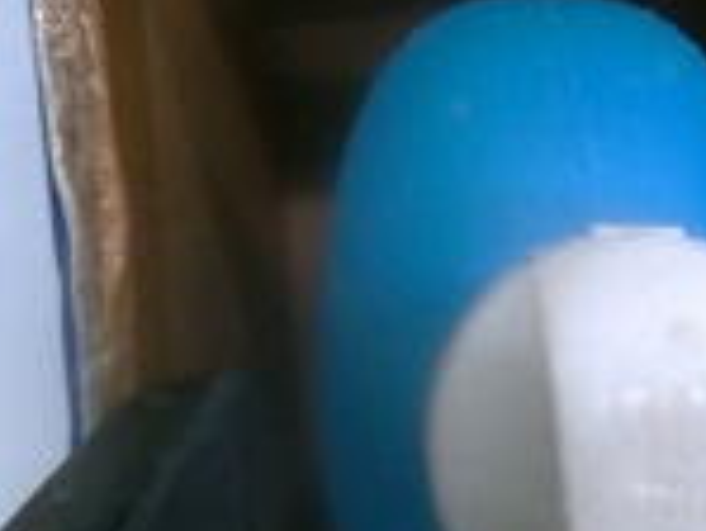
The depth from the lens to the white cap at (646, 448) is 68 mm.
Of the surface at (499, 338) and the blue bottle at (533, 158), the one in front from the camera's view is the surface at (499, 338).
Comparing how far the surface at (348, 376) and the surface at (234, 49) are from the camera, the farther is the surface at (234, 49).
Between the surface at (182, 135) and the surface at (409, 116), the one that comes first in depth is the surface at (409, 116).
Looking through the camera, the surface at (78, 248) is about 109 mm away.
